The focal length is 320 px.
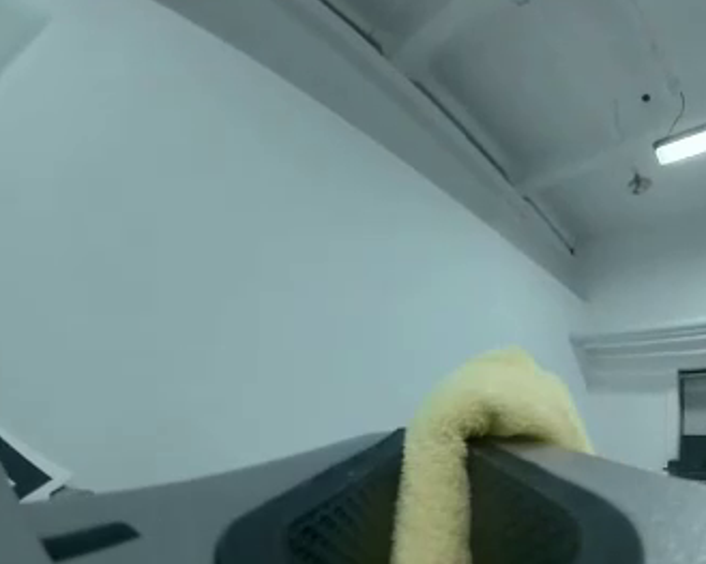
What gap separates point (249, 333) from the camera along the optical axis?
1.23 m

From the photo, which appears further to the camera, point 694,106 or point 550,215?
point 550,215

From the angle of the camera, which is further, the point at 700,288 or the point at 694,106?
the point at 700,288

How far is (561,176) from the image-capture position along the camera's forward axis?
2.31 meters

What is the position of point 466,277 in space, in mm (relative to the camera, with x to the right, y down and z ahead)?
(699, -25, 1902)

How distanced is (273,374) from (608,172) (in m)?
3.04

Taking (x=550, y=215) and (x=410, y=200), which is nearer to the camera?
(x=410, y=200)

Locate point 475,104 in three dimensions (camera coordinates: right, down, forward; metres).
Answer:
(0.960, -1.499, 2.323)

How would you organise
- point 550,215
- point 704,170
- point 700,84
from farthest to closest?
point 550,215 → point 704,170 → point 700,84

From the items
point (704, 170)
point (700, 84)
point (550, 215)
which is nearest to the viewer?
point (700, 84)

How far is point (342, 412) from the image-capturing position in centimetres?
134.5

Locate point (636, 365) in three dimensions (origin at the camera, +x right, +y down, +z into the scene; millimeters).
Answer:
(2644, 851, 2268)

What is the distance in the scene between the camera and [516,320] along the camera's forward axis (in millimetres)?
2105

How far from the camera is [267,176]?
1372 mm

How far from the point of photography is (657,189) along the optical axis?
2.03 meters

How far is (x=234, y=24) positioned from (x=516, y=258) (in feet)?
8.34

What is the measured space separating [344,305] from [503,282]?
4.211 feet

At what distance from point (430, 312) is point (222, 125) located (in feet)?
4.42

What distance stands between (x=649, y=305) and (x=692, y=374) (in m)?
0.79

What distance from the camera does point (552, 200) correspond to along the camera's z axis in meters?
2.83

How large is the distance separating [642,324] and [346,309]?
2519 mm

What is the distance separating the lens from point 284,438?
3.962 ft

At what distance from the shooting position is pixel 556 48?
5.208 ft
